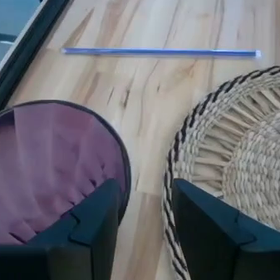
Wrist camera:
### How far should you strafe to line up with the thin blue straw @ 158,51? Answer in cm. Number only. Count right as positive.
4.0

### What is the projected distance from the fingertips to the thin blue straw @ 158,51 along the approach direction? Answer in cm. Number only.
31.0

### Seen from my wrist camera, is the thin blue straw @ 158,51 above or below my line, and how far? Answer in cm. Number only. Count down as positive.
-5.0

